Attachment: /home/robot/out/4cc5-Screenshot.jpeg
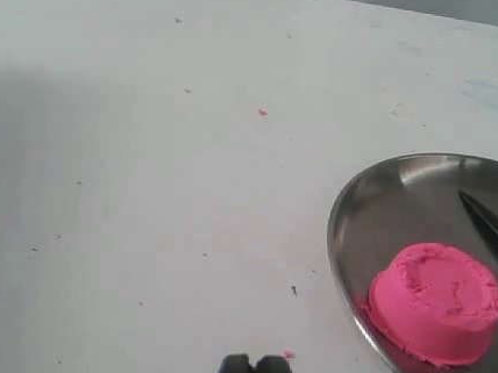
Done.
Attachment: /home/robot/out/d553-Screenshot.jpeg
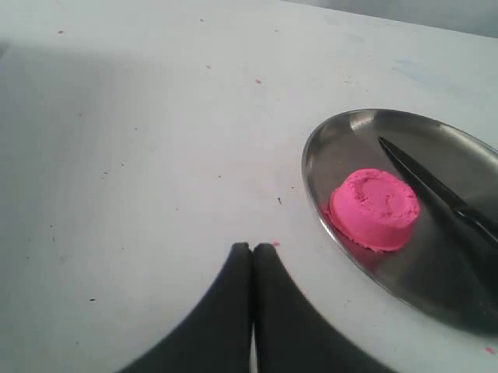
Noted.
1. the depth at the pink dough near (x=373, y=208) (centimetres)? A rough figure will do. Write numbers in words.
thirty centimetres
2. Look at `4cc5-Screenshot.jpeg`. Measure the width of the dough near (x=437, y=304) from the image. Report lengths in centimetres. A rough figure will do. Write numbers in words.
seven centimetres
